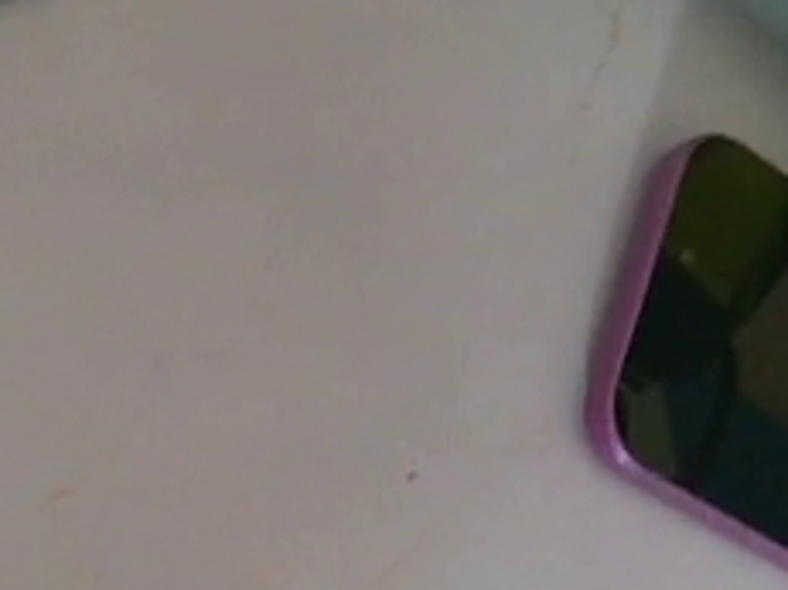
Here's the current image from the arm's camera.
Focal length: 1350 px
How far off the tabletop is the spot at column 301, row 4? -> It's 0.0 centimeters up.
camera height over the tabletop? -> The camera is at 20.1 centimeters.
